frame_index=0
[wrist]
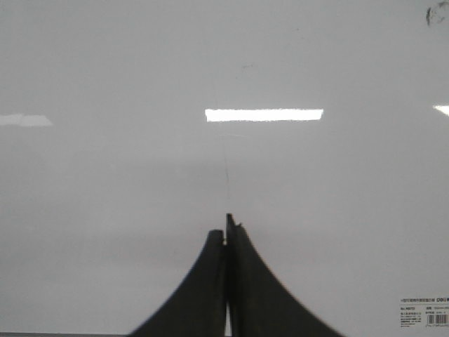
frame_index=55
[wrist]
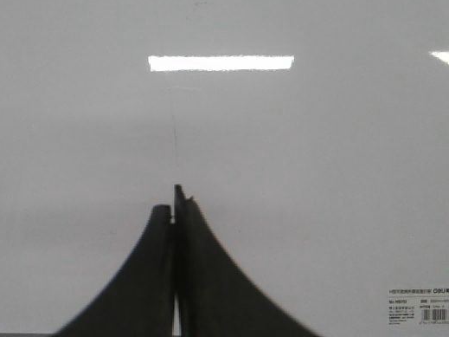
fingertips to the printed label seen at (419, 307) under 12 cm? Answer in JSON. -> {"estimate": false}
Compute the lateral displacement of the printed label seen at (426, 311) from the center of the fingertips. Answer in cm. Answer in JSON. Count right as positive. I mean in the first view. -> {"right_cm": 17.7}
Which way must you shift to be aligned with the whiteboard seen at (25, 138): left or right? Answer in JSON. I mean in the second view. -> {"estimate": "left"}
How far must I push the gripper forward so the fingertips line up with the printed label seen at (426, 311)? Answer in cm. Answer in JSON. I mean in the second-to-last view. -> {"estimate_cm": 14.6}
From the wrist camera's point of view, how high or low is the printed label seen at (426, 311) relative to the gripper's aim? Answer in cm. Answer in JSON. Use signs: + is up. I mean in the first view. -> {"up_cm": -16.4}
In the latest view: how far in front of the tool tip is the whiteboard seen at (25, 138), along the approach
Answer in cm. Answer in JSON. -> {"estimate_cm": 18.9}
